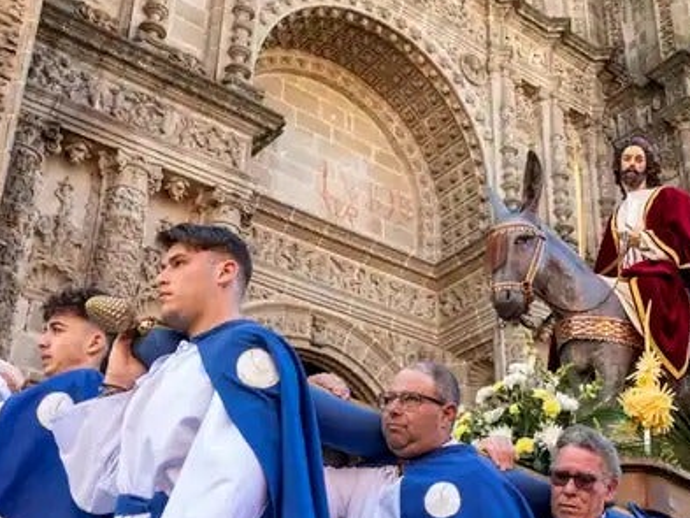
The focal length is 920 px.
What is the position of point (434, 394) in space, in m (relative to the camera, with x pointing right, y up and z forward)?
(0.29, -0.44, 2.95)

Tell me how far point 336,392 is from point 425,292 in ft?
31.3

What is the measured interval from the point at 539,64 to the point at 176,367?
14037mm

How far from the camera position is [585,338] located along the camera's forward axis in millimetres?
5654

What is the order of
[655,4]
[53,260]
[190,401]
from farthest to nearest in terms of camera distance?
[655,4], [53,260], [190,401]

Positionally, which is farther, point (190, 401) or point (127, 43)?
point (127, 43)

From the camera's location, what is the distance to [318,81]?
46.6 feet

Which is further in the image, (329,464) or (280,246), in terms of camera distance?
(280,246)

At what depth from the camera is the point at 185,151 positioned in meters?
10.2

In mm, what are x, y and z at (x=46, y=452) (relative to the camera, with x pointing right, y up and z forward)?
(-896, -585, 2831)

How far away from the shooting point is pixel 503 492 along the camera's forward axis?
286cm

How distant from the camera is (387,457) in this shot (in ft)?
10.2

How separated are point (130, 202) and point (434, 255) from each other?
5.54 meters

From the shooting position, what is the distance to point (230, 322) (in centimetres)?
270

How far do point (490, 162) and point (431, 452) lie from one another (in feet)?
36.5

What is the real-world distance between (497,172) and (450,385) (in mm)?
10960

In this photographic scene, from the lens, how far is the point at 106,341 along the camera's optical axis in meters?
3.45

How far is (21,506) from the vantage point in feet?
9.05

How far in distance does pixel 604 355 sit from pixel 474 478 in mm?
2984

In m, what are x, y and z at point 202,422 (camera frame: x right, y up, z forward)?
(-0.38, -0.44, 2.47)

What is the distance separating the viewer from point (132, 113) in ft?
33.5

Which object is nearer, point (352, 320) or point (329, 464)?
point (329, 464)

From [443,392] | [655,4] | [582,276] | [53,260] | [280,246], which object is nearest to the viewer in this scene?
[443,392]
